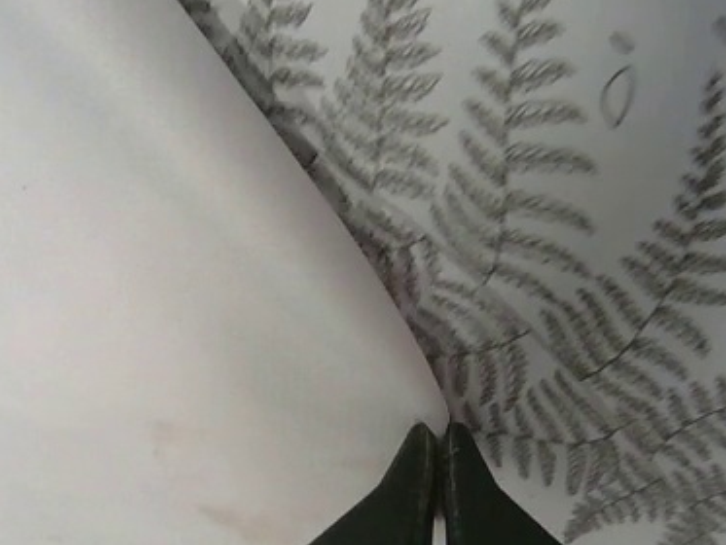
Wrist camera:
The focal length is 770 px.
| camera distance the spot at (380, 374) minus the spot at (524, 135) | 31 mm. |
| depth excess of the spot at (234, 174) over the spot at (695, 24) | 39 mm. |
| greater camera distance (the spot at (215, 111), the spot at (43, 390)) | The spot at (43, 390). |
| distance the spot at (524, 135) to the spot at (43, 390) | 139 mm. |
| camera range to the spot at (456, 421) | 149 mm. |
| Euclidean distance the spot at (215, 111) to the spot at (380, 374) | 55 mm. |
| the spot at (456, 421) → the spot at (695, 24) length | 84 mm. |
